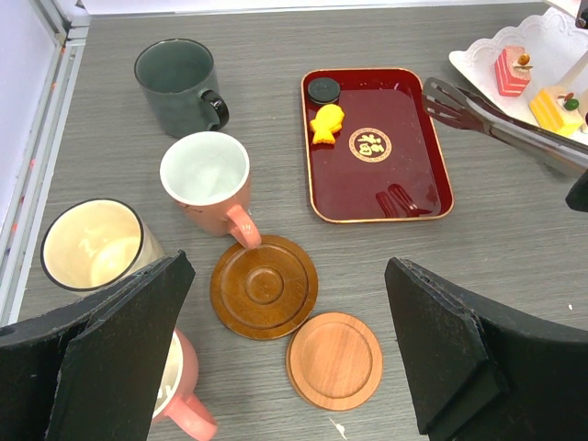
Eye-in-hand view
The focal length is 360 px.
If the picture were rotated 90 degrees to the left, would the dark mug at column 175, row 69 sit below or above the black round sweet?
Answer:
Below.
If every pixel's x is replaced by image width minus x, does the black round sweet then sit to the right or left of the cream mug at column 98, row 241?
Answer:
Left.
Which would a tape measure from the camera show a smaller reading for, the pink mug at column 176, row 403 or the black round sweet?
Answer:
The pink mug.
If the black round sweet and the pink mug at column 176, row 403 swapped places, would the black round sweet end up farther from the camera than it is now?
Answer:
No.
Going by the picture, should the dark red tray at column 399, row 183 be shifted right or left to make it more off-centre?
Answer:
Right.
